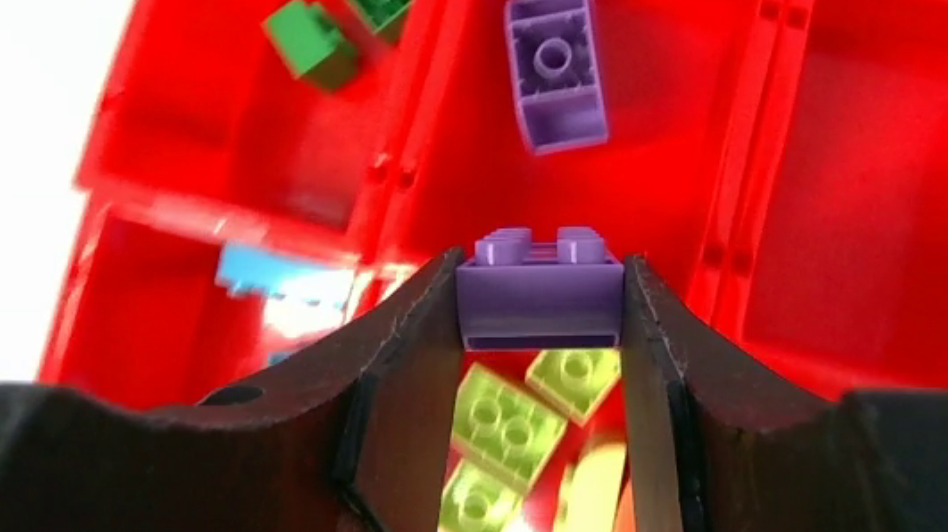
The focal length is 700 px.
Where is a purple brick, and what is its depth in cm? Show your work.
Pixel: (550, 36)
Endpoints: (512, 69), (597, 60)
Apparent span = √((597 − 512)² + (69 − 60)²) = 85 px
Real span ≈ 3.2 cm
Depth = focal length × real span ÷ apparent span = 700 × 3.2 ÷ 85 = 26.4 cm
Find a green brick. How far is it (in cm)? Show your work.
Pixel: (507, 432)
Endpoints: (478, 463), (524, 391)
Apparent span = √((524 − 478)² + (463 − 391)²) = 85 px
Real span ≈ 3.6 cm
Depth = focal length × real span ÷ apparent span = 700 × 3.6 ÷ 85 = 29.6 cm
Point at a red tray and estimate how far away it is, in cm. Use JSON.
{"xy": [861, 156], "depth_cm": 31.1}
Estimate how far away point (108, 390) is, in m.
0.28
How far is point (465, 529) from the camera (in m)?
0.29
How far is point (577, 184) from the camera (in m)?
0.32
